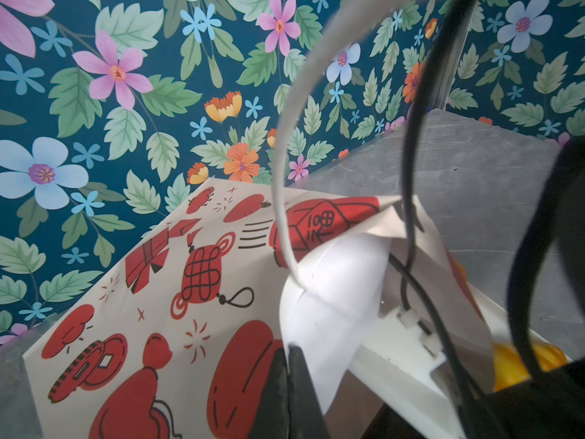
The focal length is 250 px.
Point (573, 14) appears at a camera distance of 0.46 m.
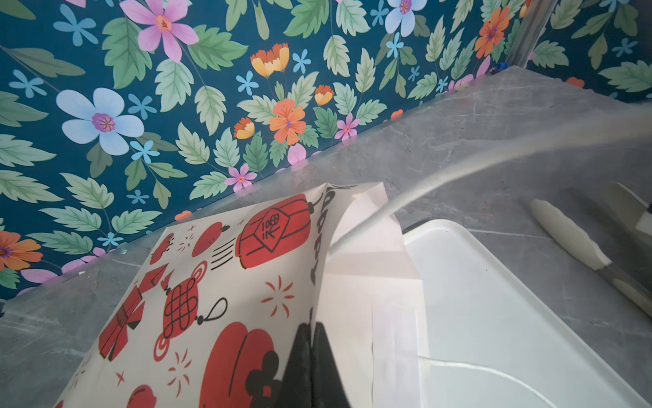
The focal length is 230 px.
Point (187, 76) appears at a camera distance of 0.32 m.
